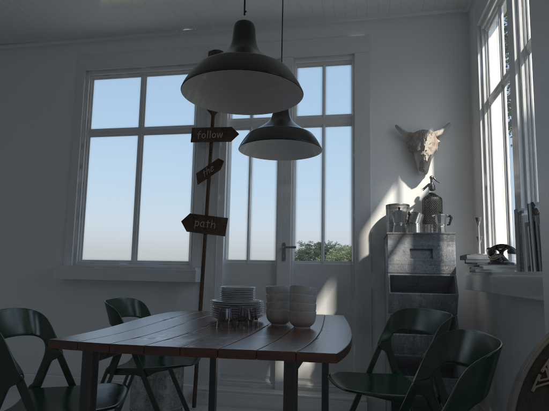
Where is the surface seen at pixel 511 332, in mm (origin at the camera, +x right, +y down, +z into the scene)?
(1583, 790, 3180)

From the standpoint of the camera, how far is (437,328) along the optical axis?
2.75 m

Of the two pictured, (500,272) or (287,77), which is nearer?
(287,77)

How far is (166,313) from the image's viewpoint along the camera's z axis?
296cm

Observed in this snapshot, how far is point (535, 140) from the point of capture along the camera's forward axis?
114 inches

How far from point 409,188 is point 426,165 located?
259 mm

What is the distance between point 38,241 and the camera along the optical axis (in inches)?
195

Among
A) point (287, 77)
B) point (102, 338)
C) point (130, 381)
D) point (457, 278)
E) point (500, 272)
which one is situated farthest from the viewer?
point (457, 278)

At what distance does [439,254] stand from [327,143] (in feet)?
5.20

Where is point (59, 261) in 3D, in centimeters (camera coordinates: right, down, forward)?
(-221, 49, 489)

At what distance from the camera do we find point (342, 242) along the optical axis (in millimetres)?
4446

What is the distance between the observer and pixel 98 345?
175 cm

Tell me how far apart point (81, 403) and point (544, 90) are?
2.32 meters

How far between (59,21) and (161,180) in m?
1.90

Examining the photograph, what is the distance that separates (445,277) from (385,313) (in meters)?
0.74

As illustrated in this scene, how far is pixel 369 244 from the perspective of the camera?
4.32m

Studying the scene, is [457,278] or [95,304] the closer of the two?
[457,278]

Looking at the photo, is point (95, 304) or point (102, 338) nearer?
point (102, 338)

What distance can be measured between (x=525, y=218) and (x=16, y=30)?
513 cm

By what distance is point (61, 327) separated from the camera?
4800 millimetres

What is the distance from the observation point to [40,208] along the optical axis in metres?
5.01

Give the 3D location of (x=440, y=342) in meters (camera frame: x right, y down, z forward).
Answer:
(0.69, 0.54, 1.98)

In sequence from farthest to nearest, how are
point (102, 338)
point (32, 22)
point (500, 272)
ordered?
point (32, 22) → point (500, 272) → point (102, 338)
